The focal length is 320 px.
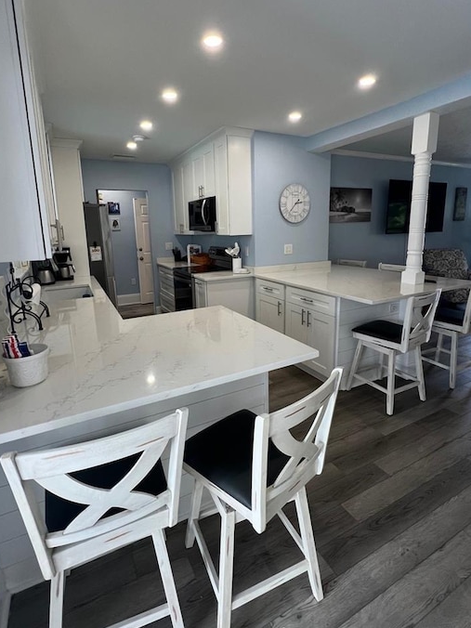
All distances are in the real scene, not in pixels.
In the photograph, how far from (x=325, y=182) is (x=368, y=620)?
4.02 metres

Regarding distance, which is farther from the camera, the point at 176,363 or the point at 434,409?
the point at 434,409

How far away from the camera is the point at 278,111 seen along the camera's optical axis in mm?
2899

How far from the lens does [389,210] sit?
17.3ft

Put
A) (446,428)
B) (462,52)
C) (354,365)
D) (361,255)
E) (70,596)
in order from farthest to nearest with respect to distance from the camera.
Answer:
(361,255) > (354,365) > (446,428) > (462,52) > (70,596)

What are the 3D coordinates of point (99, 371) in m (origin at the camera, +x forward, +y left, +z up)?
(1.29, 0.55, -0.22)

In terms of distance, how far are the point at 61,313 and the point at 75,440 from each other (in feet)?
4.04

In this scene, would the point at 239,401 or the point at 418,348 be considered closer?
the point at 239,401

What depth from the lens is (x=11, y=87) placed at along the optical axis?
98 cm

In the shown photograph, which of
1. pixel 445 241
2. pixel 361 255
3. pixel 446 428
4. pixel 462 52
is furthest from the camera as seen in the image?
pixel 445 241

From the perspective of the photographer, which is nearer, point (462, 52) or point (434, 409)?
point (462, 52)

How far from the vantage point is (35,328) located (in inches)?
72.2

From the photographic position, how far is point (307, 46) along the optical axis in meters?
1.83

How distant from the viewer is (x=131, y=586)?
144 centimetres

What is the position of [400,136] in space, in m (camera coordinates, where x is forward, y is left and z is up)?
(3.86, -2.06, 2.23)

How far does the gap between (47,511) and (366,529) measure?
4.78ft

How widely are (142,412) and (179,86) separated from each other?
7.66 ft

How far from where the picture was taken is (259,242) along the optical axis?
379cm

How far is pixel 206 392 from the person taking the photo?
1.58m

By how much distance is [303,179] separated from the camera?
12.7 ft

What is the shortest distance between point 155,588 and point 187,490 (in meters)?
0.38

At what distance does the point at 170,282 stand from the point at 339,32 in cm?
355

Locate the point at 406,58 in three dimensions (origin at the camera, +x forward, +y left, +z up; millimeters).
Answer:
(1997, -1121, 1686)
